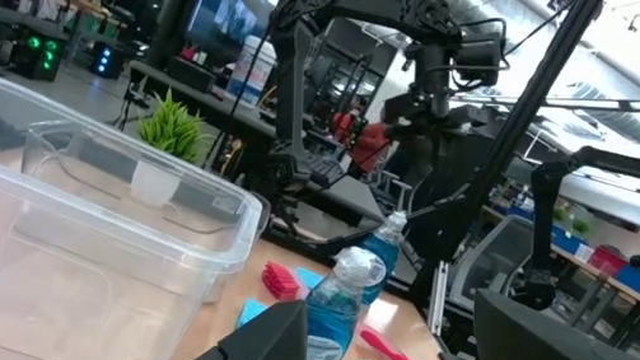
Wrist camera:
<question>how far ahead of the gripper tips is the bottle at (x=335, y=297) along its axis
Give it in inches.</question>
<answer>About 8.1 inches.</answer>
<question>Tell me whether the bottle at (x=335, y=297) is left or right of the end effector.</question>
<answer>It's left for the bottle at (x=335, y=297).</answer>
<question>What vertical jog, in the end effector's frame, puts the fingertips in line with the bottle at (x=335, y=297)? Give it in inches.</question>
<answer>It's 4.3 inches down in the gripper's frame.</answer>
